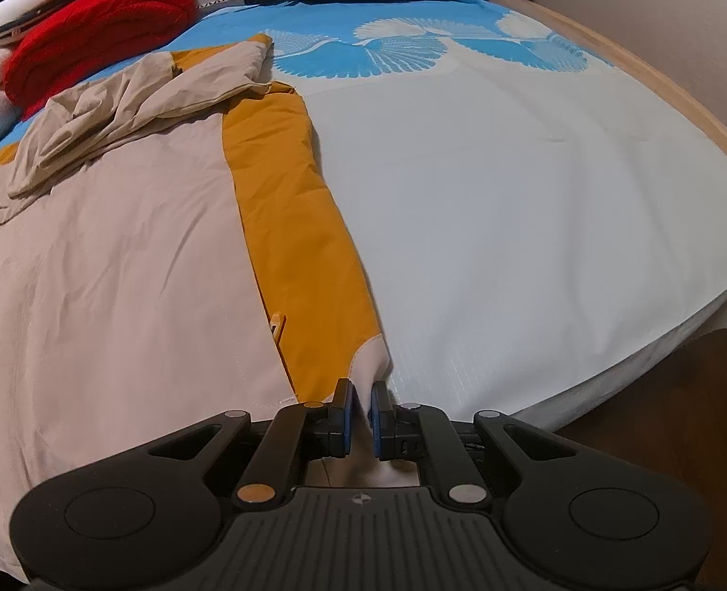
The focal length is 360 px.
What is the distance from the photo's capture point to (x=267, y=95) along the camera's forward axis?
0.323m

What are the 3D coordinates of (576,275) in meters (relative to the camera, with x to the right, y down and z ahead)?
(0.137, -0.014, 0.201)

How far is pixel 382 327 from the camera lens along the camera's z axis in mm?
186

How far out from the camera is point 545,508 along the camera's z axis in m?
0.047

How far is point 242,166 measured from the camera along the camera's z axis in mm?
258

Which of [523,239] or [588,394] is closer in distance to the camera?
[588,394]

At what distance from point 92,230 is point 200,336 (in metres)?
0.169

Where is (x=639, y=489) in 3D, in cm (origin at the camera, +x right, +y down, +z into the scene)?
(5.3, 3.7, 4.6)

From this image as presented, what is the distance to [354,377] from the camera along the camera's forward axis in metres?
0.158

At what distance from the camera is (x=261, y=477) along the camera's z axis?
0.060m

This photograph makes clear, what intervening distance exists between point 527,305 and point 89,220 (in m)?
0.348

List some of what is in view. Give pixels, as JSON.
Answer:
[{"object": "folded red knit", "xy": [97, 40]}]

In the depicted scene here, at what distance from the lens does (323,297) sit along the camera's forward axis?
0.188 meters

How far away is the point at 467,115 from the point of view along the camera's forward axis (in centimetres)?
31.2

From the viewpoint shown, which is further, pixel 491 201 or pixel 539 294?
pixel 491 201

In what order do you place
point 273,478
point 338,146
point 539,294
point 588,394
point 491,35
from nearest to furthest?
point 273,478, point 588,394, point 539,294, point 338,146, point 491,35

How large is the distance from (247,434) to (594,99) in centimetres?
53.1

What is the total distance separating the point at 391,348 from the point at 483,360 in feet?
0.157
